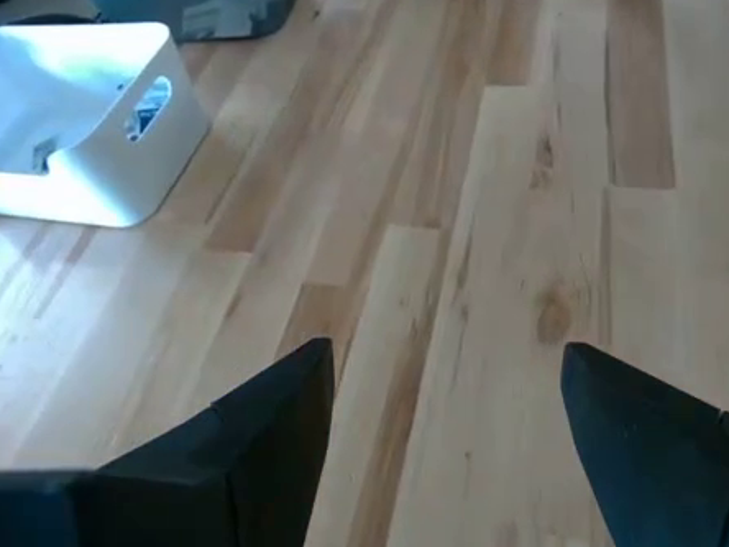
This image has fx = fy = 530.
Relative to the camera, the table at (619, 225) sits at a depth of 30.5 centimetres.
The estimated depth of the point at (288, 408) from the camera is 7.6 centimetres.
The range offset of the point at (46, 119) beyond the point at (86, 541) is 46.5 centimetres.
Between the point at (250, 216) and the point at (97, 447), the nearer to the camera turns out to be the point at (97, 447).
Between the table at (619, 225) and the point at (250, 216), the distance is 24.5 centimetres.
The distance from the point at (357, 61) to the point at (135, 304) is 27.0 centimetres.
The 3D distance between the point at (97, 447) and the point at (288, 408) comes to 27.7 centimetres.
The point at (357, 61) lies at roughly 46.4 centimetres from the camera.
